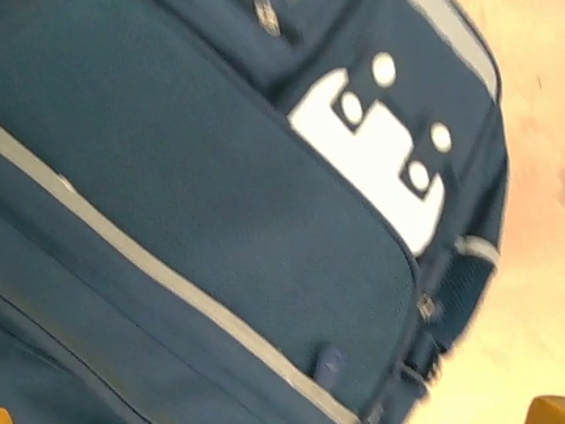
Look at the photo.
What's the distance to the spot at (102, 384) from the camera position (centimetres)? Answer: ~18.8 centimetres
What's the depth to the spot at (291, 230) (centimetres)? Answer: ~25.0 centimetres
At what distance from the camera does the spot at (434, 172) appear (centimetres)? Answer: ~32.6 centimetres
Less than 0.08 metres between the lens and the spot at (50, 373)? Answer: No
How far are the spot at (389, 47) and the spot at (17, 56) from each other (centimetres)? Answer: ~22.0 centimetres
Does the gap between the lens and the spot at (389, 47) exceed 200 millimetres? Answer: Yes
